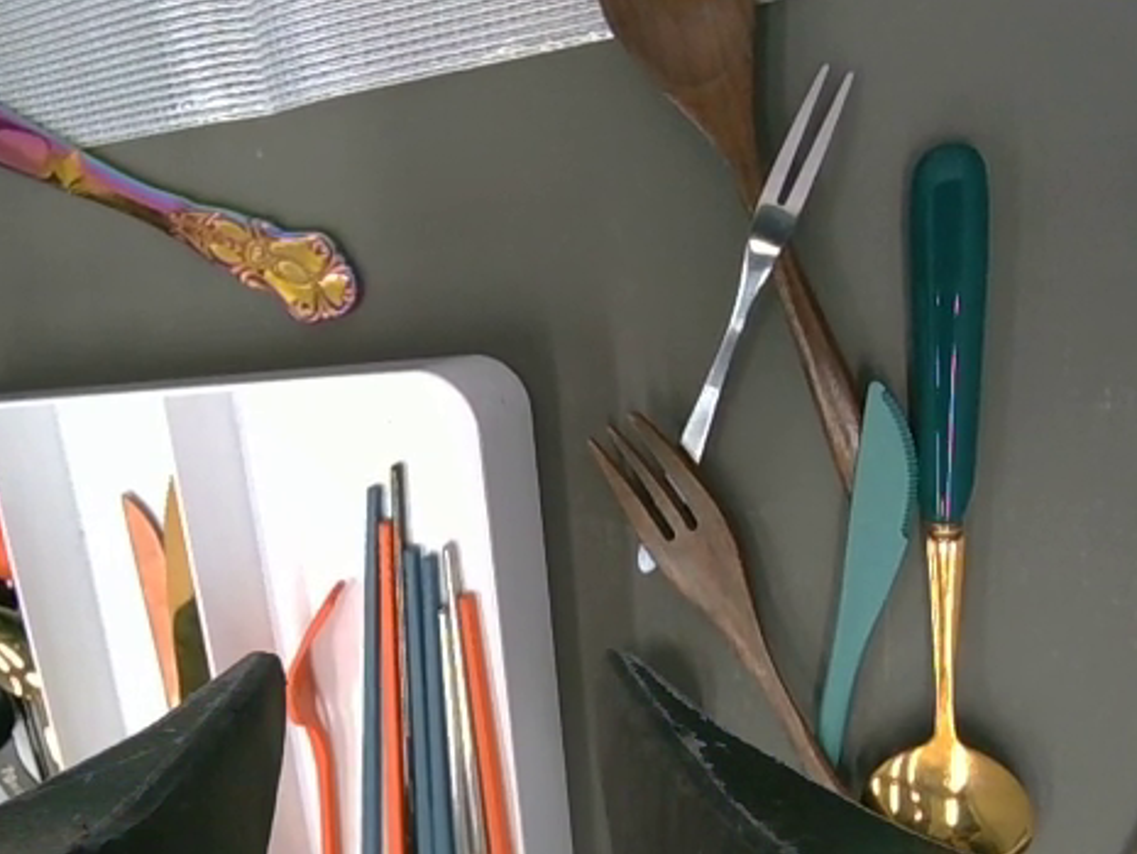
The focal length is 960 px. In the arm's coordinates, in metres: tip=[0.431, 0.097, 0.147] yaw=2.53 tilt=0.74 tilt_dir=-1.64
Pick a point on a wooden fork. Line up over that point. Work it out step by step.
Wooden fork: at (654, 483)
Where the gripper would land: (636, 514)
Gap right in the picture: about 0.004 m
Gap up in the picture: about 0.009 m
Picture right, in the arm's axes = (cos(yaw), sin(yaw)) = (cos(2.53), sin(2.53)) = (-0.819, 0.574)
Picture up, in the arm's axes = (-sin(yaw), cos(yaw)) = (-0.574, -0.819)
Move = gap right * picture right + gap up * picture up = 0.004 * (-0.819, 0.574) + 0.009 * (-0.574, -0.819) = (-0.008, -0.005) m
Target = tip + move = (0.431, 0.097) + (-0.008, -0.005) = (0.423, 0.092) m
Length of the move = sqrt((-0.008)^2 + (-0.005)^2) = 0.009 m
Lined up before moving (within 0.02 m)? 0.009 < 0.02, so yes
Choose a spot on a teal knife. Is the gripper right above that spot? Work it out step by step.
Teal knife: at (883, 507)
Where the gripper would land: (636, 514)
Gap right in the picture: about 0.060 m
Gap up in the picture: about 0.009 m
Picture right, in the arm's axes = (cos(yaw), sin(yaw)) = (cos(2.53), sin(2.53)) = (-0.819, 0.574)
Picture up, in the arm's axes = (-sin(yaw), cos(yaw)) = (-0.574, -0.819)
Move = gap right * picture right + gap up * picture up = 0.060 * (-0.819, 0.574) + 0.009 * (-0.574, -0.819) = (-0.054, 0.027) m
Target = tip + move = (0.431, 0.097) + (-0.054, 0.027) = (0.377, 0.124) m
Length of the move = sqrt((-0.054)^2 + 0.027^2) = 0.060 m
Lined up (within 0.02 m)? 0.060 >= 0.02, so no
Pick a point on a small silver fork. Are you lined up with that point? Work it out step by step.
Small silver fork: at (781, 201)
Where the gripper would land: (636, 514)
Gap right in the picture: about 0.031 m
Gap up in the picture: about 0.078 m
Picture right, in the arm's axes = (cos(yaw), sin(yaw)) = (cos(2.53), sin(2.53)) = (-0.819, 0.574)
Picture up, in the arm's axes = (-sin(yaw), cos(yaw)) = (-0.574, -0.819)
Move = gap right * picture right + gap up * picture up = 0.031 * (-0.819, 0.574) + 0.078 * (-0.574, -0.819) = (-0.070, -0.046) m
Target = tip + move = (0.431, 0.097) + (-0.070, -0.046) = (0.361, 0.051) m
Length of the move = sqrt((-0.070)^2 + (-0.046)^2) = 0.084 m
Lined up (within 0.02 m)? 0.084 >= 0.02, so no
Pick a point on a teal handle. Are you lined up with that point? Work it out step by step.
Teal handle: at (947, 199)
Where the gripper would land: (636, 514)
Gap right in the picture: about 0.065 m
Gap up in the picture: about 0.078 m
Picture right, in the arm's axes = (cos(yaw), sin(yaw)) = (cos(2.53), sin(2.53)) = (-0.819, 0.574)
Picture up, in the arm's axes = (-sin(yaw), cos(yaw)) = (-0.574, -0.819)
Move = gap right * picture right + gap up * picture up = 0.065 * (-0.819, 0.574) + 0.078 * (-0.574, -0.819) = (-0.098, -0.027) m
Target = tip + move = (0.431, 0.097) + (-0.098, -0.027) = (0.333, 0.070) m
Length of the move = sqrt((-0.098)^2 + (-0.027)^2) = 0.102 m
Lined up (within 0.02 m)? 0.102 >= 0.02, so no
